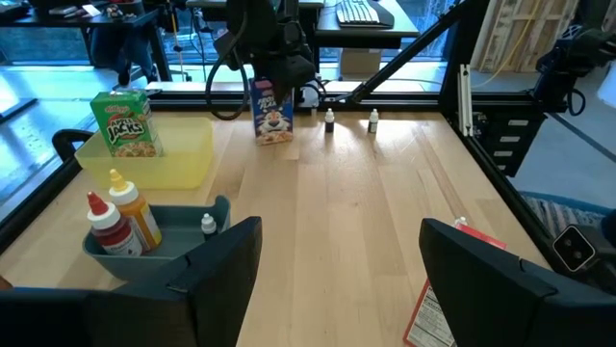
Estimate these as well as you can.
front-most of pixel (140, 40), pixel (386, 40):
Pixel (386, 40)
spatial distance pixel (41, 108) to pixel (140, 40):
1.34 metres
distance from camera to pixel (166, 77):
2.22 metres
